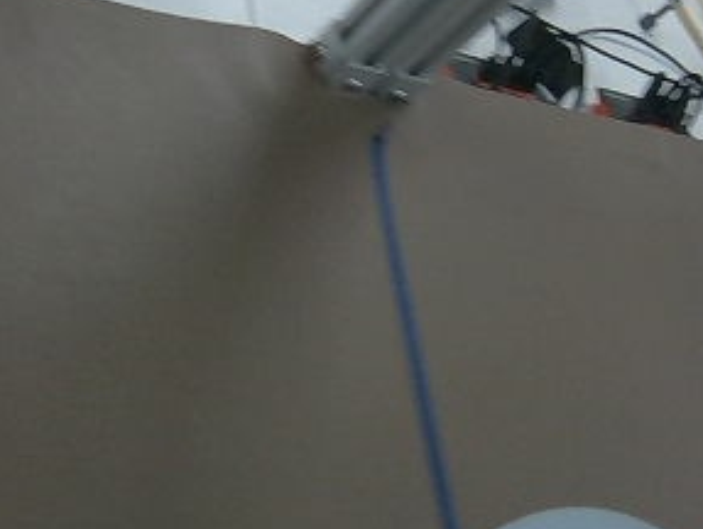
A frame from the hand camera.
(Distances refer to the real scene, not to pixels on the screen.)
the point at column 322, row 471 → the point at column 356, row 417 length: 0.04 m
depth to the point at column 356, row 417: 0.54 m
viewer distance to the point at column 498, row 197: 0.68 m
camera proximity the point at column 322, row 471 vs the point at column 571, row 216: the point at column 322, row 471
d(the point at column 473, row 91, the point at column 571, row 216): 0.10 m
